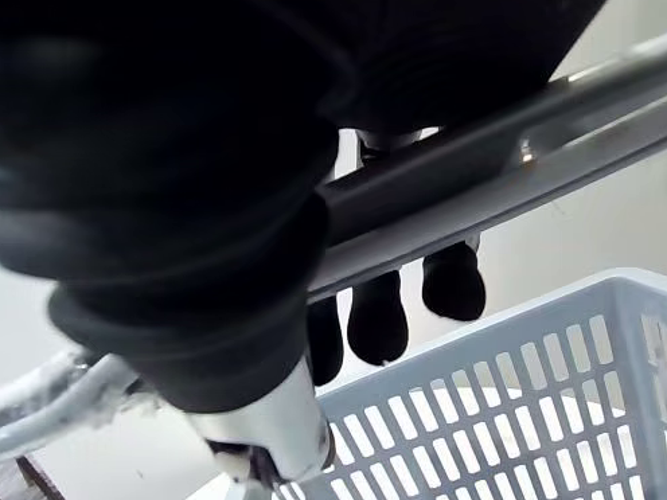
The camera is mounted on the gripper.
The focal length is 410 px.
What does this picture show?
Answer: A close-up from a robot's wrist or gripper camera shows dark gripper parts and a metal bar above a grey slotted plastic basket.
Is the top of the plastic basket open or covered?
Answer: Open
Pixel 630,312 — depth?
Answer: 257 millimetres.
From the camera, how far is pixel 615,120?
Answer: 97 millimetres.
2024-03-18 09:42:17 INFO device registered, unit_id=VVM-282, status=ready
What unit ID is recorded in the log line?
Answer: VVM-282
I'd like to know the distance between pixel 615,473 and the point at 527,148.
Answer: 294 millimetres.
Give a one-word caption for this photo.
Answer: Basket
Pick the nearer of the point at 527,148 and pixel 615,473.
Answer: The point at 527,148.
